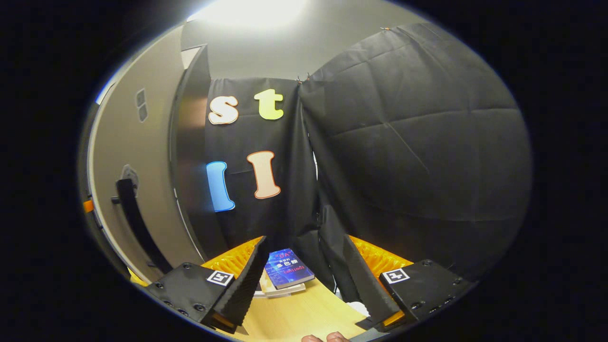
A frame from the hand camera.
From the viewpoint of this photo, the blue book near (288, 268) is 518 mm away.
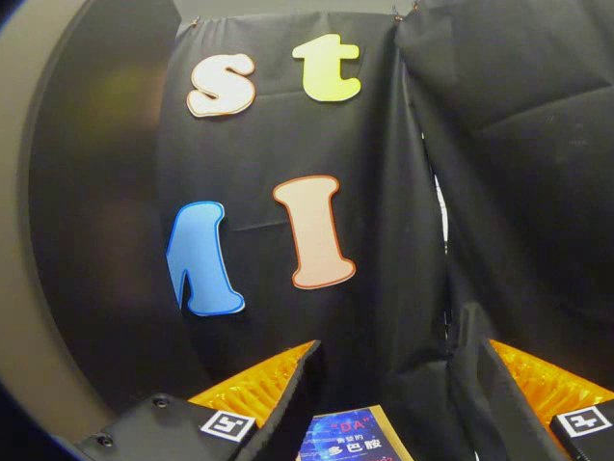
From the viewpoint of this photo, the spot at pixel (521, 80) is 331 mm away.
